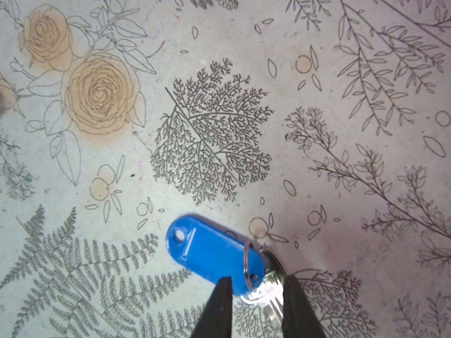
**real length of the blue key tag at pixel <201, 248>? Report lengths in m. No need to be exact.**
Roughly 0.05 m.

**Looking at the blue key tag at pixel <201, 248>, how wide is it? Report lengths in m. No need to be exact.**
Roughly 0.02 m.

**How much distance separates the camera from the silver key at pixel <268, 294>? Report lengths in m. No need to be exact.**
Roughly 0.12 m.

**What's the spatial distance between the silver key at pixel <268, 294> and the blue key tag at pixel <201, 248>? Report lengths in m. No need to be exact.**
Roughly 0.04 m.

